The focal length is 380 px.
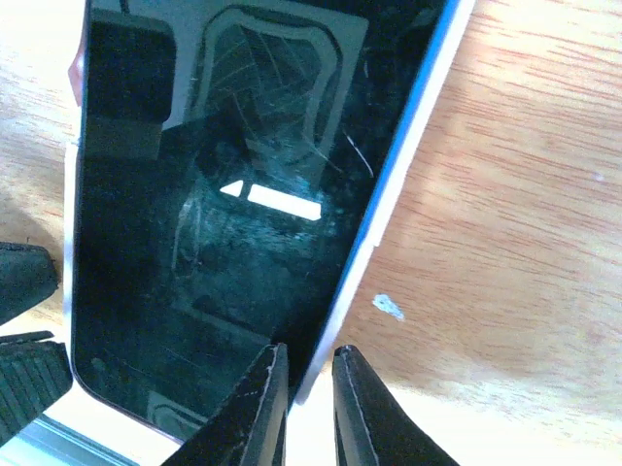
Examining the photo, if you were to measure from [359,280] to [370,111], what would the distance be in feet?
0.121

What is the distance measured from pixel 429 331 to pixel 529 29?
69 mm

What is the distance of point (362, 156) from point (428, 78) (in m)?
0.019

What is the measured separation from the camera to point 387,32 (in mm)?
71

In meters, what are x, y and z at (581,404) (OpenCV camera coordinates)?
(0.066, 0.042, 0.091)

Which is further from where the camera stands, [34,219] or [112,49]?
[34,219]

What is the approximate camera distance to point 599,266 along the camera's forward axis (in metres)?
0.082

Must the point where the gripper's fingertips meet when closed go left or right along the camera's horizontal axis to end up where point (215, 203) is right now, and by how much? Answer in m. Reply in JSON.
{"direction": "left", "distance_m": 0.022}

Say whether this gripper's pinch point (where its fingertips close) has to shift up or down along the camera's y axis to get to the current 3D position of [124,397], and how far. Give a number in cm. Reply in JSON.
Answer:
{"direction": "down", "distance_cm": 1.7}

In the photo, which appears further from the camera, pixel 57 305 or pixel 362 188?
pixel 57 305

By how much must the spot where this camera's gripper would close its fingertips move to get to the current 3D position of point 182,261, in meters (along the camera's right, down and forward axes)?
(-0.032, -0.026, 0.000)

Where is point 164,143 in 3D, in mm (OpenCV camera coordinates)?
(-33, -20, 88)

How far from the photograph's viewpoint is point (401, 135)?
7.5 cm

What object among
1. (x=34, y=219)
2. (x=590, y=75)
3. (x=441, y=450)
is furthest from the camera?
(x=34, y=219)

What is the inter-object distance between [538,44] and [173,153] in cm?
8.0

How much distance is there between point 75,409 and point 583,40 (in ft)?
0.614

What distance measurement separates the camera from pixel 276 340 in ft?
0.313

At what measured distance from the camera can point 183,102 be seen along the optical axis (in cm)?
8.4

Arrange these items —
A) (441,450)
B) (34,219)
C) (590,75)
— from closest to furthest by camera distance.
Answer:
(441,450)
(590,75)
(34,219)

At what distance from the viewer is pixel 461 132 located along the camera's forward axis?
0.268 ft

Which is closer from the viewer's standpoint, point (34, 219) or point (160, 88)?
point (160, 88)

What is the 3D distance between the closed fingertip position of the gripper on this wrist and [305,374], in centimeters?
0.3

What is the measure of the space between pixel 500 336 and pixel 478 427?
0.090 ft

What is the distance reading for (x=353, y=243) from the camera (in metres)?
0.084

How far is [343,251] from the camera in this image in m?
0.085

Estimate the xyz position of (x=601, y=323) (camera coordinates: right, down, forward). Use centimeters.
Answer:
(6.6, 2.1, 8.5)

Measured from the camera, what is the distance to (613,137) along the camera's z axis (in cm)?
7.5
